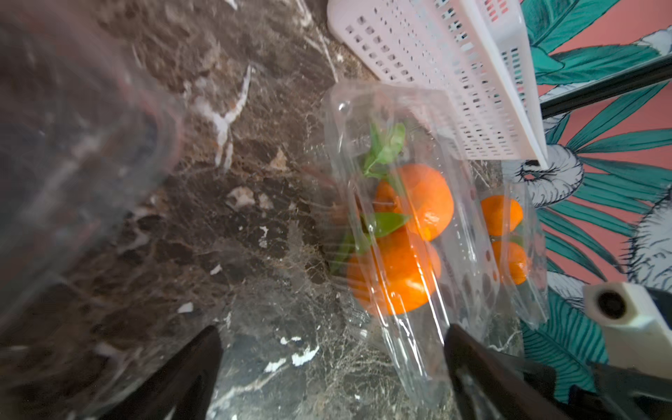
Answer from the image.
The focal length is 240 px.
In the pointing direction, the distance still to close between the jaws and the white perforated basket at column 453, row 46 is 16.3 centimetres.
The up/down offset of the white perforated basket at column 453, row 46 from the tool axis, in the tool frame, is 10.9 centimetres up.
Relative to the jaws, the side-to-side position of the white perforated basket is 10.1 centimetres right.
